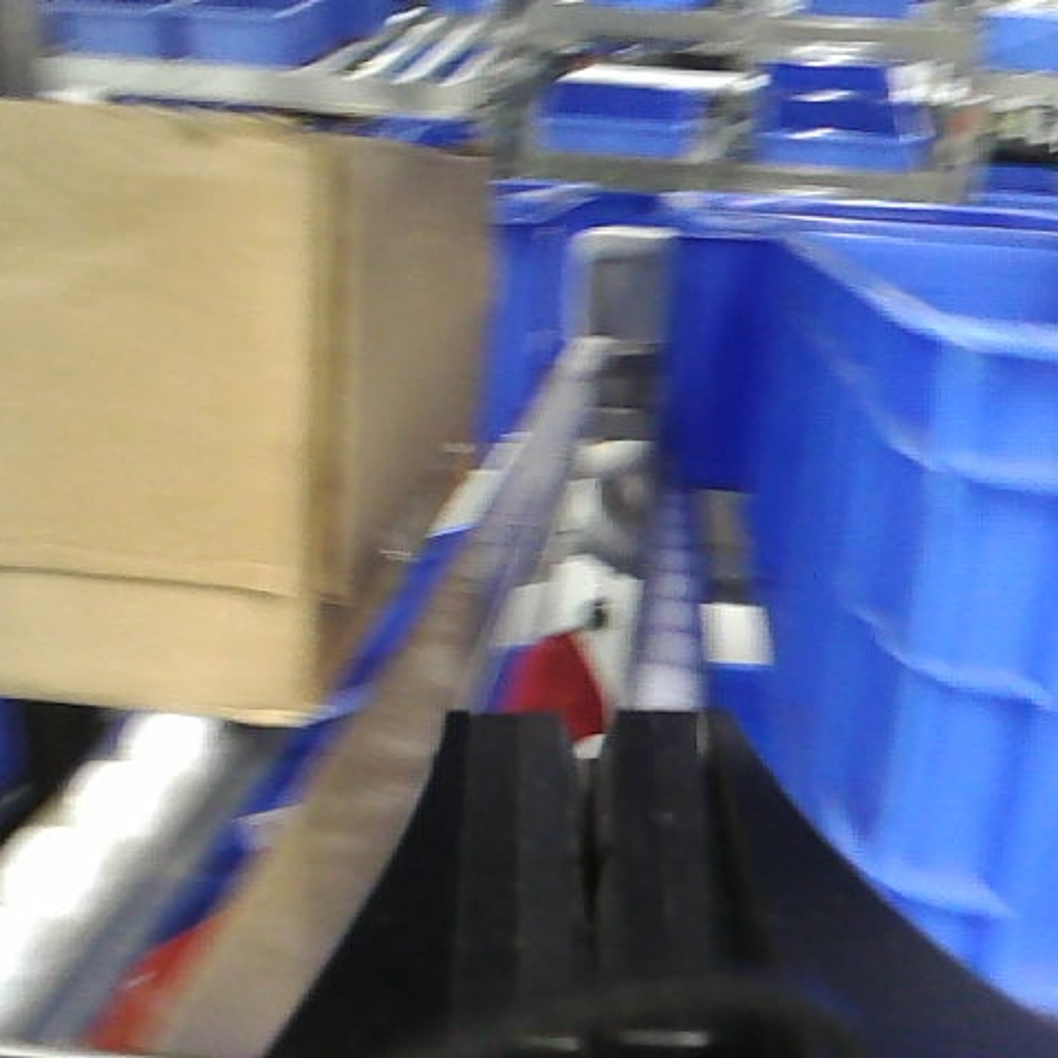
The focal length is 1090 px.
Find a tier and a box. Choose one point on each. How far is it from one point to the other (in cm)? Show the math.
Tier: pixel (1026, 552), depth ≈ 24.7 cm
Box: pixel (142, 378), depth ≈ 32.7 cm
Difference in the image plane ≈ 23.6 cm
Depth difference = 32.7 - 24.7 = 8.0 cm
Straight-line distance = sqrt(difference in the image plane^2 + depth difference^2) = sqrt(23.6^2 + 8.0^2) = 24.9 cm
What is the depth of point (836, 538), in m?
0.318
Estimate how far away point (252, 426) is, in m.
0.331
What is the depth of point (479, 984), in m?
0.072
